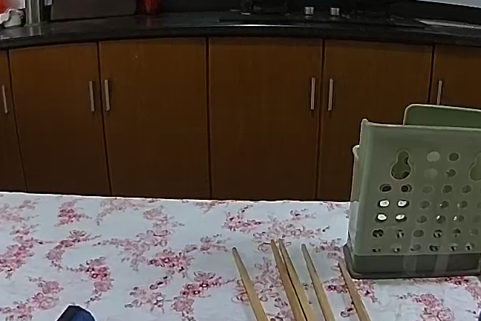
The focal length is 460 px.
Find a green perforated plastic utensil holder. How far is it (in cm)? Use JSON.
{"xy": [431, 199], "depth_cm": 37.1}
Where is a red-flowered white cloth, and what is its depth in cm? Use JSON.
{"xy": [67, 288], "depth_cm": 35.9}
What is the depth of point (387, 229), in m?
0.382
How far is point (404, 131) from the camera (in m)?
0.342
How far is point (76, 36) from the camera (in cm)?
140.3
